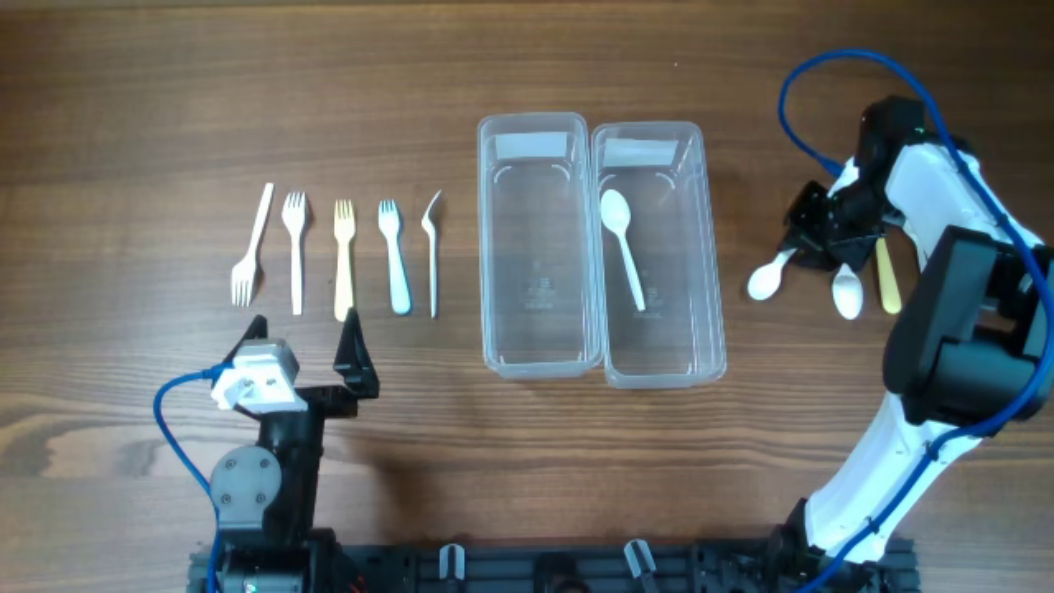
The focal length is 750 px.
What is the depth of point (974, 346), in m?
0.52
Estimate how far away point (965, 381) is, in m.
0.52
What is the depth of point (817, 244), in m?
0.85
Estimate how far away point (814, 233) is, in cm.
85.1
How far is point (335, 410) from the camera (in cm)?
71.2
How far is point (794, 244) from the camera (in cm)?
87.5
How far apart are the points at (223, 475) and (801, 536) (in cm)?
51.1
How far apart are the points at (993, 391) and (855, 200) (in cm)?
31.5
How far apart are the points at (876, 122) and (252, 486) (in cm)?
70.0
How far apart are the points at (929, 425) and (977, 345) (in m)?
0.07
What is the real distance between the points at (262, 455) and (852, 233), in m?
0.63
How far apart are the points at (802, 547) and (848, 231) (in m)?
0.34
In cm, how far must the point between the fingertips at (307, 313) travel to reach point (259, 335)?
5.4
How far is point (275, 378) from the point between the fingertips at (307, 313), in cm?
8.4
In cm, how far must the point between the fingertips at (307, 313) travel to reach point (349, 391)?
9.2
